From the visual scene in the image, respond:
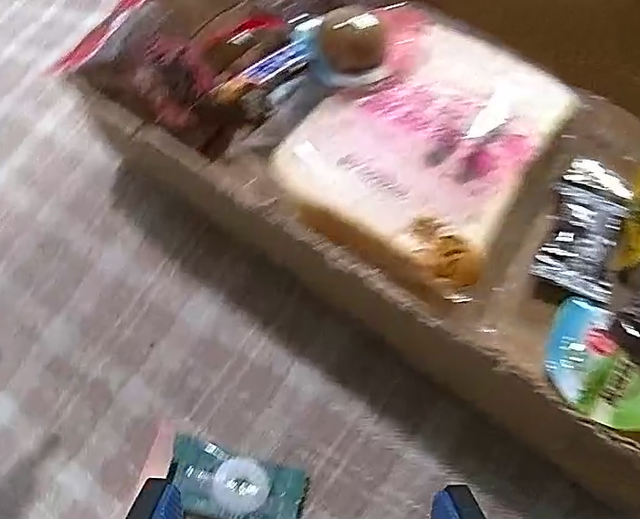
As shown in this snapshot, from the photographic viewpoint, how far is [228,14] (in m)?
0.253

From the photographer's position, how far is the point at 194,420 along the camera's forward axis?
0.188m

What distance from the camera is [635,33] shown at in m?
0.198

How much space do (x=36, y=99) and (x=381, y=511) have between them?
27.9 cm

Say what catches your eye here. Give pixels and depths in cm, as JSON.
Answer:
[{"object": "small green candy packet", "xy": [238, 487], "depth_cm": 16.8}, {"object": "pink packet", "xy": [415, 159], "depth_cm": 18.4}]

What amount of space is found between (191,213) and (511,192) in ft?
0.418

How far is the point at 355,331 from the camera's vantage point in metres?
0.197

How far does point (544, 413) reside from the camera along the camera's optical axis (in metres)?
0.125

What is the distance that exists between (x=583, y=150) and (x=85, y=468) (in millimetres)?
234

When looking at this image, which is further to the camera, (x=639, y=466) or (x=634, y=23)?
(x=634, y=23)

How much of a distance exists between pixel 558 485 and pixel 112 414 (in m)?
0.160

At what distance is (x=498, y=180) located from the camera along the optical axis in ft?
0.588

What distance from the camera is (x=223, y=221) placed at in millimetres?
201

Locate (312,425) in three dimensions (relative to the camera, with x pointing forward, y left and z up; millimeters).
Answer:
(183, 2, -55)

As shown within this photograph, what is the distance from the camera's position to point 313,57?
0.200 meters

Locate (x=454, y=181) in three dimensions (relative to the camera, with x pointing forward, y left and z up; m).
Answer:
(0.180, -0.044, 0.026)

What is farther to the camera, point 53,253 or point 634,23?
point 53,253
